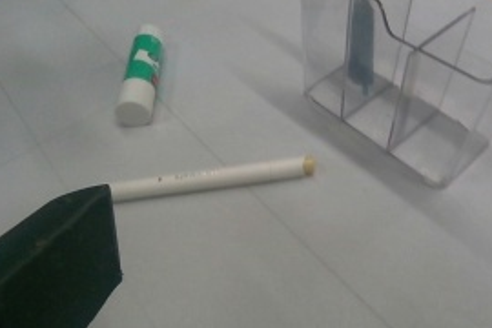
Input: Facing the camera, which way do I nudge the white stick at pixel (294, 168) so it gets nearer the glue stick at pixel (144, 61), my left or right? Return JSON.
Output: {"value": "right"}
Input: With y measured upward from the image's bottom edge, which of the white stick at pixel (294, 168) or the glue stick at pixel (144, 61) comes first when sorting by y descending? Return JSON.
Output: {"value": "the glue stick"}
Input: Suppose the glue stick at pixel (144, 61) gets bumped rightward in the photo. Does that move it toward the centre? Return JSON.
Output: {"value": "yes"}
